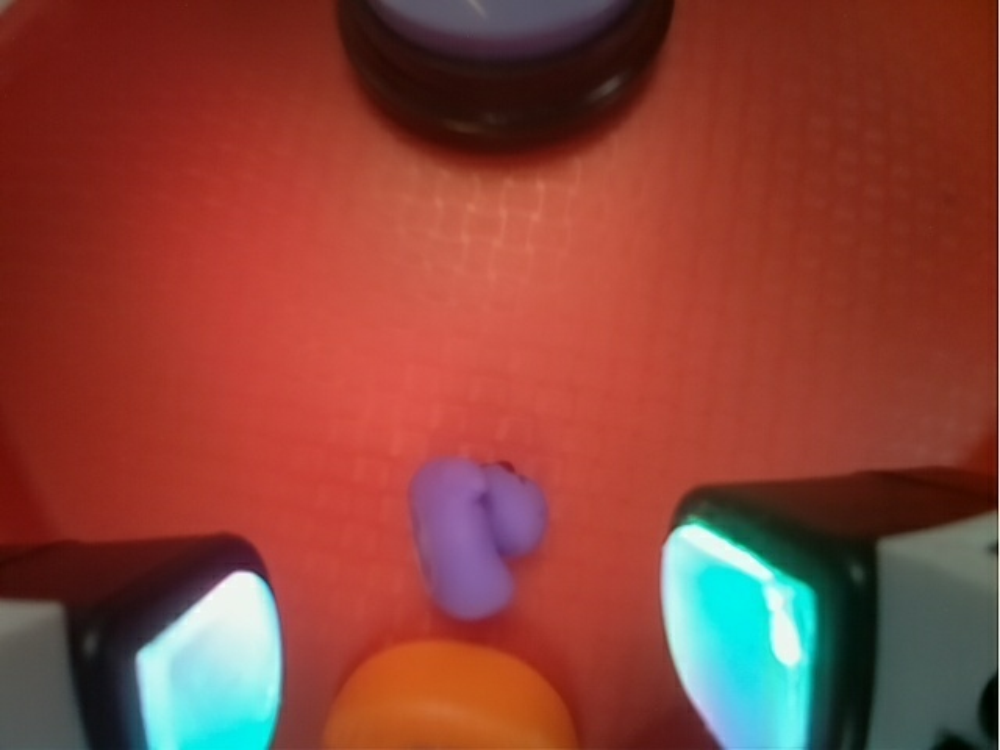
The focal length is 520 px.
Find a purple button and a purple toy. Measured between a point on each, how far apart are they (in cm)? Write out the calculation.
Purple button: at (474, 30), depth ≈ 10.1 cm
Purple toy: at (480, 516), depth ≈ 10.1 cm
Offset in the image plane ≈ 9.8 cm
Depth offset = 10.1 − 10.1 = 0.0 cm
Straight-line distance = √(offset in the image plane² + depth offset²) = √(9.8² + 0.0²) = 9.8 cm
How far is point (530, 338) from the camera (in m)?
0.130
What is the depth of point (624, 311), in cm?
12.9
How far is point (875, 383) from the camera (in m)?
0.124
